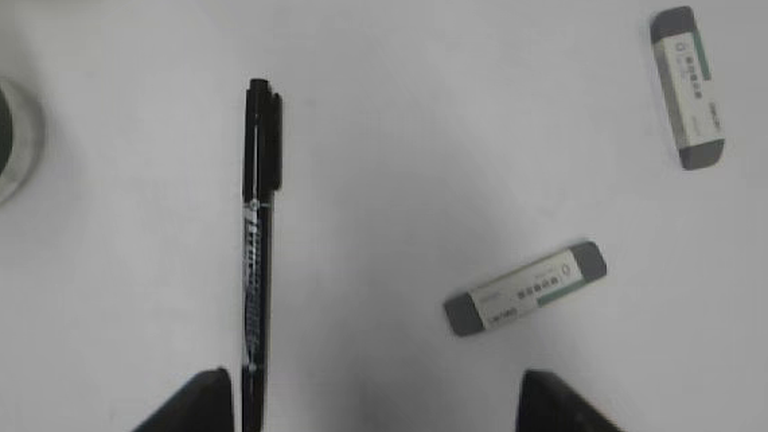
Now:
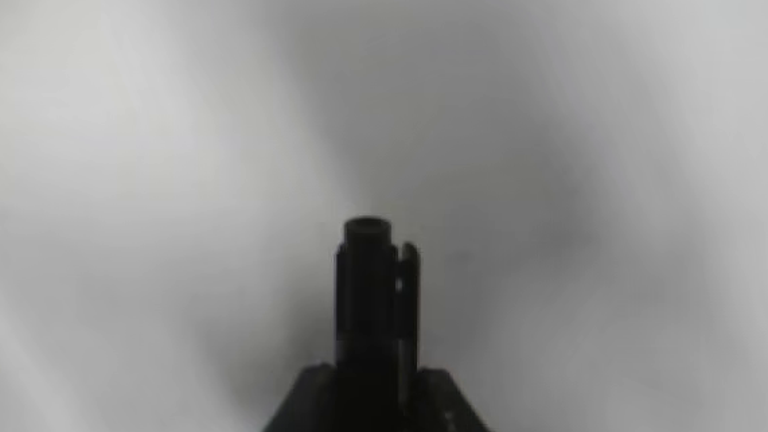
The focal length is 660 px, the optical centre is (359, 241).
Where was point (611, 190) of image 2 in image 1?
[370, 69]
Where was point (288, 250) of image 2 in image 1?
[222, 93]
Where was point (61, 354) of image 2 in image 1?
[107, 143]
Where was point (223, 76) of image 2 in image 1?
[198, 11]
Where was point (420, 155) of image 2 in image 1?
[283, 49]
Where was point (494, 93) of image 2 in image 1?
[314, 23]
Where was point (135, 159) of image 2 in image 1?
[156, 46]
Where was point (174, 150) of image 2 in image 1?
[174, 42]
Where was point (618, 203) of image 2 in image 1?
[374, 76]
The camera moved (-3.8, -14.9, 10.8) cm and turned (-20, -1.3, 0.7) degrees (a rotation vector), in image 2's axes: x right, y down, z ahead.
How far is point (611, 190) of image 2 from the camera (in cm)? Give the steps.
Same point in image 1: (370, 69)
Lens distortion: small
Without the rotation = (370, 69) rotated by (20, 1.3, -0.7) degrees = (384, -215)
Disparity in y = -215 − 190 = -405 px
Pixels from centre = -215 − 241 = -456 px
Depth = (focal length × move down − pixels from centre × move ahead) / disparity = (660 × (-14.9) − (-456) × 10.8) / (-405) = (-9834 − (-4924.8)) / (-405) = -4909.2 / (-405) = 12.1 cm
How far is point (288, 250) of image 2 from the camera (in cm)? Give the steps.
Same point in image 1: (222, 93)
Lens distortion: small
Without the rotation = (222, 93) rotated by (20, 1.3, -0.7) degrees = (214, -178)
Disparity in y = -178 − 250 = -428 px
Pixels from centre = -178 − 241 = -419 px
Depth = (focal length × move down − pixels from centre × move ahead) / disparity = (660 × (-14.9) − (-419) × 10.8) / (-428) = (-9834 − (-4525.2)) / (-428) = -5308.8 / (-428) = 12.4 cm
